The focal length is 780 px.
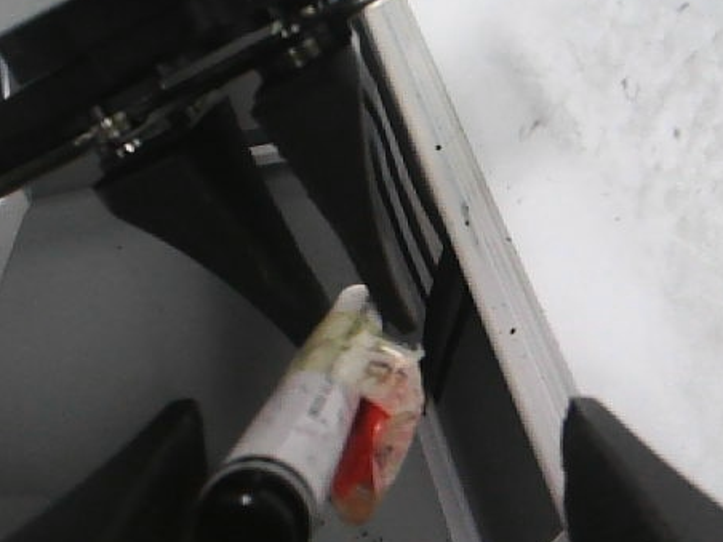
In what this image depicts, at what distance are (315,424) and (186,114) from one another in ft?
0.259

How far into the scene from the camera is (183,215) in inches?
6.55

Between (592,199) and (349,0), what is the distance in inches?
4.54

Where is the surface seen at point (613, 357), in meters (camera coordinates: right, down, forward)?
(0.072, 0.025, 0.223)

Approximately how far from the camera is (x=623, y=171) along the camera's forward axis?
232 millimetres

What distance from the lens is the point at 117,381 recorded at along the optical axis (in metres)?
1.033

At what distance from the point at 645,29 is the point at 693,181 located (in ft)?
0.173

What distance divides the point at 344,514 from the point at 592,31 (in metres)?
0.177

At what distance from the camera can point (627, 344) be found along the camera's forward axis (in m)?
0.221

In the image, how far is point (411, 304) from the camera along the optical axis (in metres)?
0.192

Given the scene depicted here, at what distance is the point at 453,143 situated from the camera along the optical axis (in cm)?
28.3

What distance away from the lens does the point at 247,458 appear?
0.107 meters

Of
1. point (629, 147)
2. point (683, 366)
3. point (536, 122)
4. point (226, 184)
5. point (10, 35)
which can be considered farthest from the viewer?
point (536, 122)

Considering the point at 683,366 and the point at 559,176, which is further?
the point at 559,176

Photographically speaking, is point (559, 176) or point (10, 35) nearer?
point (10, 35)

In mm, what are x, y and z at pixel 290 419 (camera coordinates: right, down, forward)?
(-11, 22, 118)

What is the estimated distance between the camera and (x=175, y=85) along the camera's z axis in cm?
15.5

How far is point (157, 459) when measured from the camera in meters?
0.093

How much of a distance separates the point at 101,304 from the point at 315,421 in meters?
0.913

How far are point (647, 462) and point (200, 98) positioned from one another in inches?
4.66

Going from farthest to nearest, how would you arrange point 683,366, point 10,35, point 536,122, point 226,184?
1. point 536,122
2. point 683,366
3. point 226,184
4. point 10,35

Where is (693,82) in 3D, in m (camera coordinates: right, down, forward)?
(0.095, -0.054, 0.220)

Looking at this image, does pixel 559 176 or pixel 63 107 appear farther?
pixel 559 176
